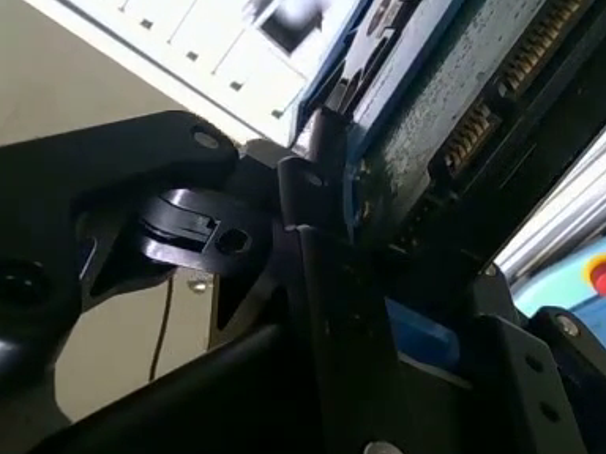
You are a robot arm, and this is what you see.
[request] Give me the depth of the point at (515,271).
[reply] 23.1 inches.
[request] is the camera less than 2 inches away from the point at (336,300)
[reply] no
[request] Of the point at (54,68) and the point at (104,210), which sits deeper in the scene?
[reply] The point at (54,68) sits farther back.
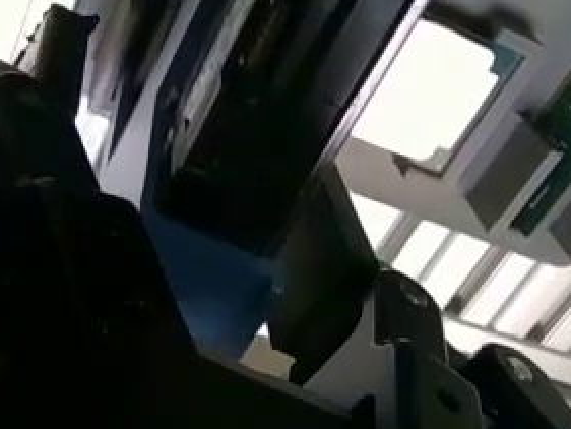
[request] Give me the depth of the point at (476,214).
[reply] 11.4 inches.
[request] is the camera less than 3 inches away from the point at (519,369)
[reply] no
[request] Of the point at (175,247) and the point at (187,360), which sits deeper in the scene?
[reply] The point at (175,247) sits farther back.
